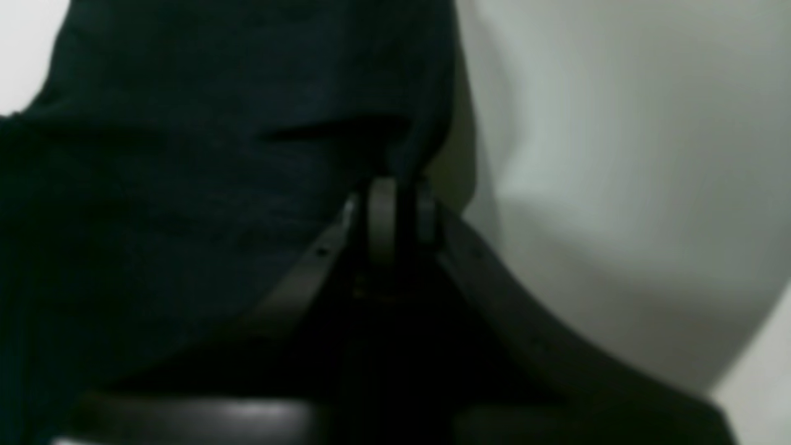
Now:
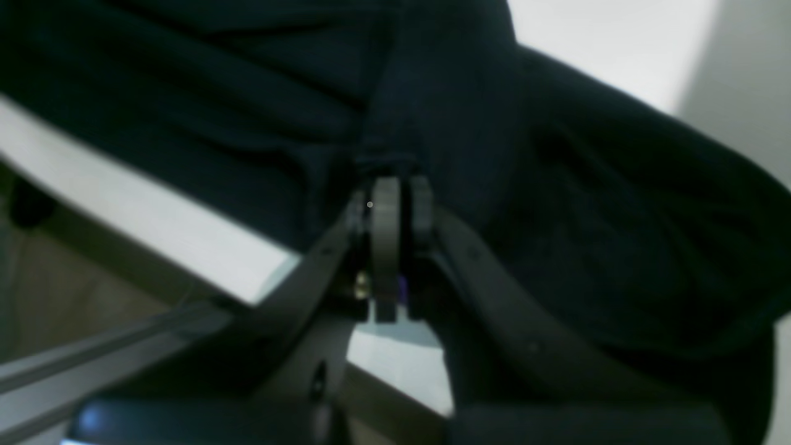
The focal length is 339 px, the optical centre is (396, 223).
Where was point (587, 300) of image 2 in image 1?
out of view
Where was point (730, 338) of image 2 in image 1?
out of view
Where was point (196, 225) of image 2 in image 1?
out of view
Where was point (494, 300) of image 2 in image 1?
on the gripper
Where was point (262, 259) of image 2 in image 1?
out of view
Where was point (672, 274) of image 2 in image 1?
out of view
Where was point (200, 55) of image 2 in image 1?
out of view
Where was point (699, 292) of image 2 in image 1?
out of view
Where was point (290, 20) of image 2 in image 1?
out of view
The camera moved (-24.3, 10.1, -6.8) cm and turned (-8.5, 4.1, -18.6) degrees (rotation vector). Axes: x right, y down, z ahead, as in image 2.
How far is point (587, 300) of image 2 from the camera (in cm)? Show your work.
Match in image 1: out of view, so can't triangulate
Depth ~ 17.3 cm
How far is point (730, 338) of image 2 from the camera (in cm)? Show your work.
Match in image 1: out of view, so can't triangulate
Depth ~ 16.7 cm
